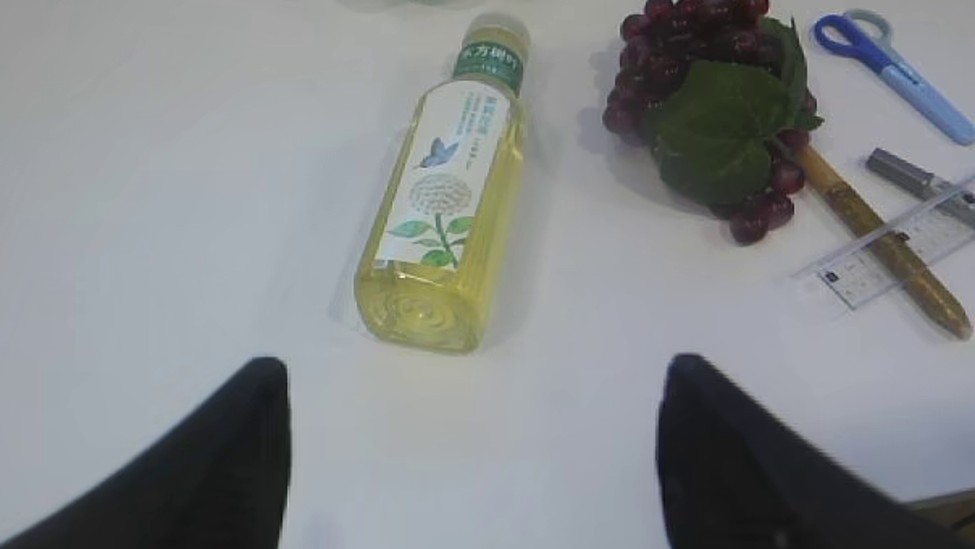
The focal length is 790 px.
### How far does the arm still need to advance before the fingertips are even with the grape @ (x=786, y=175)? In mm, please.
approximately 295 mm

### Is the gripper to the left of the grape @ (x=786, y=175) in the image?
yes

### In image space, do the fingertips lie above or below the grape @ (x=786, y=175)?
below

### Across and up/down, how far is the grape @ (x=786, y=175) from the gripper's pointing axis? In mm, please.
right: 167 mm / down: 64 mm

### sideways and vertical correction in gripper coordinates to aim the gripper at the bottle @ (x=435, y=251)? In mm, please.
left: 14 mm / down: 74 mm

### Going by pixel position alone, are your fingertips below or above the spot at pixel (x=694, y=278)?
below

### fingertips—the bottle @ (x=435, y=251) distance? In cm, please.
approximately 23.1 cm

